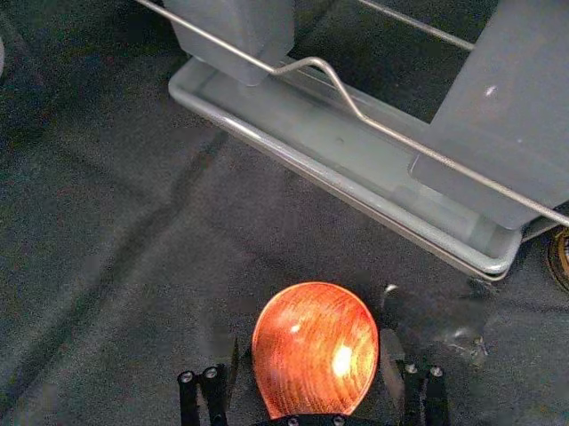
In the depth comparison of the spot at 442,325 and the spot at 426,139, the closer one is the spot at 426,139.
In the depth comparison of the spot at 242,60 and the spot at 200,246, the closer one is the spot at 242,60.
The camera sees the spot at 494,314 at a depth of 194 millimeters.
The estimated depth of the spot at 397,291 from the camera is 201 millimeters.
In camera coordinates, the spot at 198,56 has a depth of 210 millimeters.
